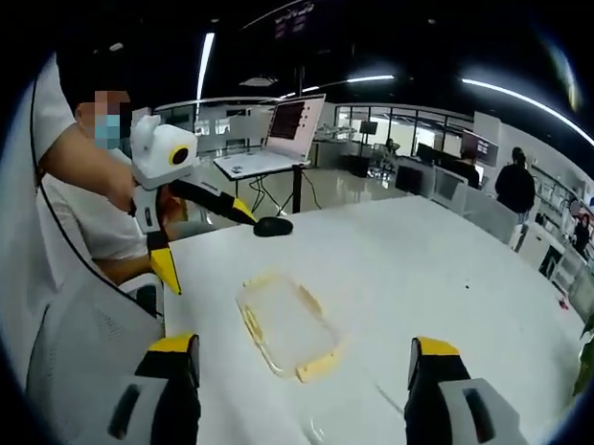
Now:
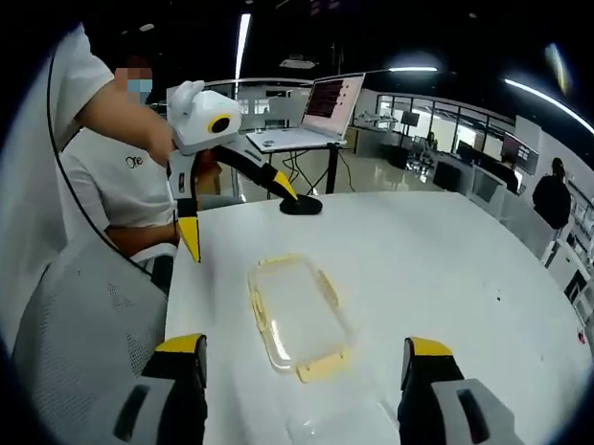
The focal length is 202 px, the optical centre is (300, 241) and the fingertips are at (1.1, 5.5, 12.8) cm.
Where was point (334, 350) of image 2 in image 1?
[325, 351]
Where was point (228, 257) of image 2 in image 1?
[210, 283]
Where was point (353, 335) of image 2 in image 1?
[340, 337]
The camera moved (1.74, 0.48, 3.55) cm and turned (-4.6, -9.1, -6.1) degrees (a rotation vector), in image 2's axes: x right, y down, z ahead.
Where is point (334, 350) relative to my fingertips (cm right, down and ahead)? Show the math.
Match in image 1: (325, 351)
Lens distortion: too large to triangulate
Depth ≈ 21.5 cm
Right of the camera ≈ 4.0 cm
Down from the camera ≈ 13.1 cm
Offset = (right, down, depth) - fingertips = (4.0, 13.1, 21.5) - (1.1, 5.5, 12.8) = (2.9, 7.6, 8.7) cm
Between the fingers? no
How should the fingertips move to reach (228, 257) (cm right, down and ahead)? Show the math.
Match in image 1: (210, 283)
Lens distortion: too large to triangulate
Depth ≈ 33.9 cm
Right of the camera ≈ -12.7 cm
Down from the camera ≈ 2.9 cm
Offset = (right, down, depth) - fingertips = (-12.7, 2.9, 33.9) - (1.1, 5.5, 12.8) = (-13.8, -2.6, 21.1) cm
Between the fingers? no
